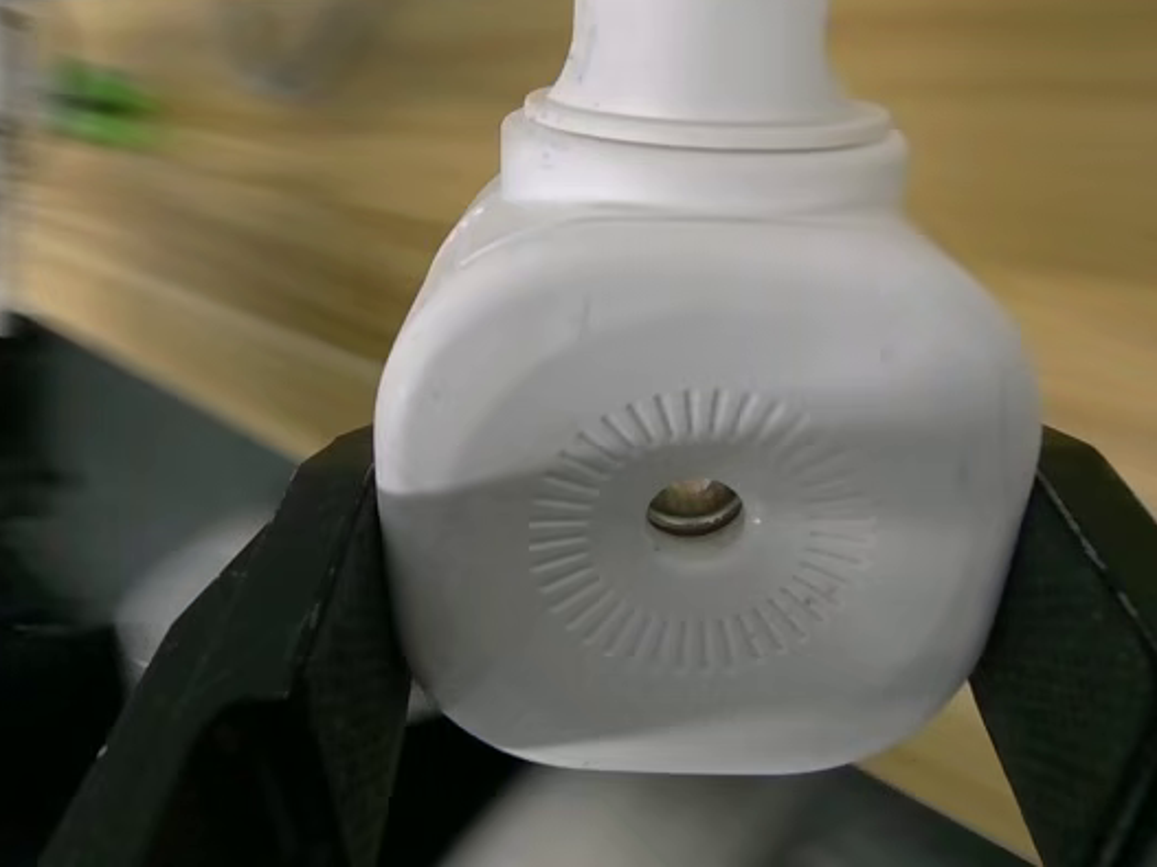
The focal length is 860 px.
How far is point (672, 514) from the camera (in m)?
0.078
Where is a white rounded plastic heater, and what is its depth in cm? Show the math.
Location: (710, 422)
Opposite edges: (385, 372), (1028, 372)
Size in the image = 1028 - 385 = 643 px
True size ≈ 5.2 cm
Depth = focal length * true size / size in the image = 860 * 5.2 / 643 = 7.0 cm
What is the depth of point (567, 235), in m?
0.066
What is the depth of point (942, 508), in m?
0.071
